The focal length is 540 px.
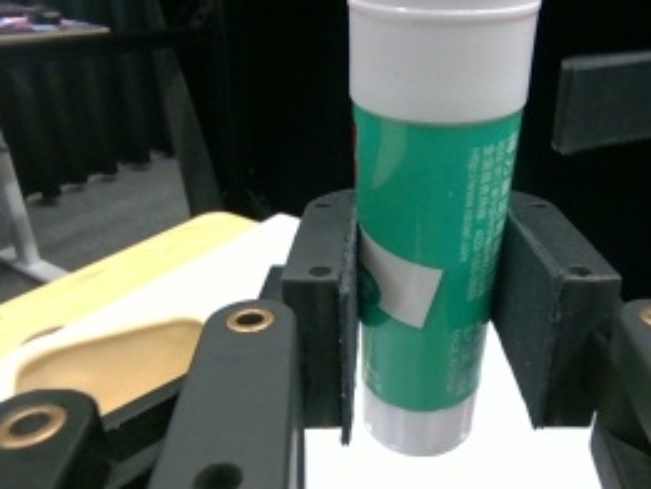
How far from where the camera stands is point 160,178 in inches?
100.00

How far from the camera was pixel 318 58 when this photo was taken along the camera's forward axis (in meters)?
1.218

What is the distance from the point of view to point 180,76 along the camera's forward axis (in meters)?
1.442

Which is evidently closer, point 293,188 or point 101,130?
point 293,188

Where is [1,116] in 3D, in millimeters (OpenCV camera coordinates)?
(-1150, -458, 2084)

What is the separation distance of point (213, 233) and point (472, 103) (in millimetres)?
540

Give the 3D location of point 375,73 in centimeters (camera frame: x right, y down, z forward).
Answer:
(0.7, -2.2, 7.2)

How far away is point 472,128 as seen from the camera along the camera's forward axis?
0.071m

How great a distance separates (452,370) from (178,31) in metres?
1.422

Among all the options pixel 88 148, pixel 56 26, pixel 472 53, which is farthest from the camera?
pixel 88 148

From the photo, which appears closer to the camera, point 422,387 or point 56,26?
point 422,387

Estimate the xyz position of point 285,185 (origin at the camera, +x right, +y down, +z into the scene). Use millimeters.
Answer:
(-102, -156, 1479)

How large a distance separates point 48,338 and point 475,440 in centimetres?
30.2

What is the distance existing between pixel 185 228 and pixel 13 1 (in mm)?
1899

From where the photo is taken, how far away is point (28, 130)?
7.128 ft

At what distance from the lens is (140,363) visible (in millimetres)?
238

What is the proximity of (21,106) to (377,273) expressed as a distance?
238.1cm

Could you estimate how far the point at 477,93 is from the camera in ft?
0.225

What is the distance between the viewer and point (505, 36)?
0.215 ft

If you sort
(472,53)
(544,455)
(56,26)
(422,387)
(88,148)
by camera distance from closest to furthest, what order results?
(472,53), (422,387), (544,455), (56,26), (88,148)

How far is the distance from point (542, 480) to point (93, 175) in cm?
251.3

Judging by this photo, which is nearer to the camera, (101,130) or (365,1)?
(365,1)

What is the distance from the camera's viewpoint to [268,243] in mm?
526
